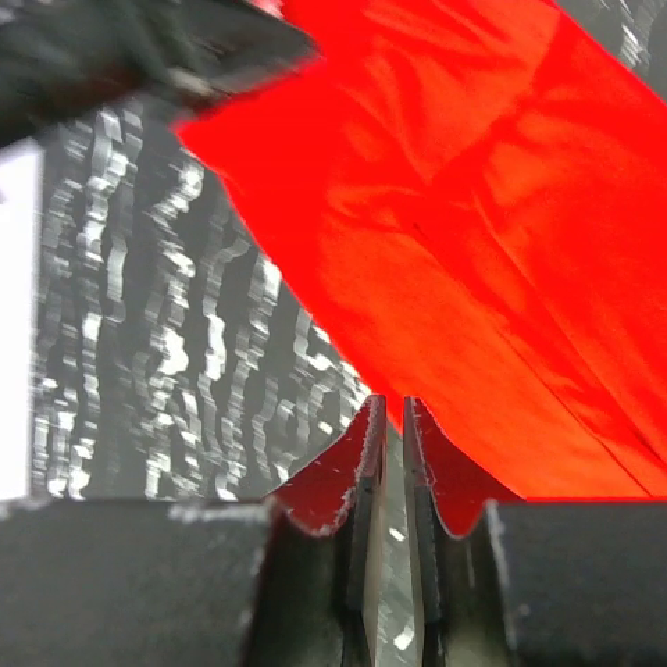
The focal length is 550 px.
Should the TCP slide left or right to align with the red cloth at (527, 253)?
right
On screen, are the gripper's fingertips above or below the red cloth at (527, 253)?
below
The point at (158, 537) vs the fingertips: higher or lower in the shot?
lower
